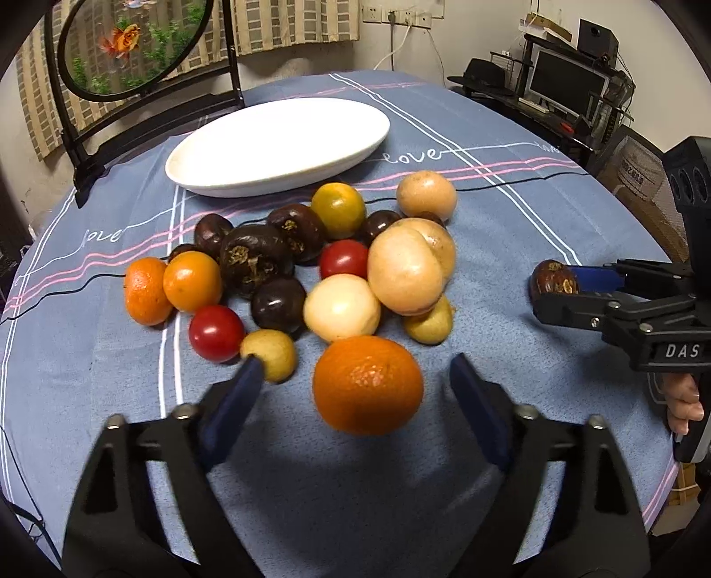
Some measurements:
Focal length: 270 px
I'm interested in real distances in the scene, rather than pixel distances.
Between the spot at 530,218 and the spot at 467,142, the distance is 6 in.
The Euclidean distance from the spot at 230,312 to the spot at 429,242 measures 4 in.
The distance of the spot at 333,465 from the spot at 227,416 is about 2 in.
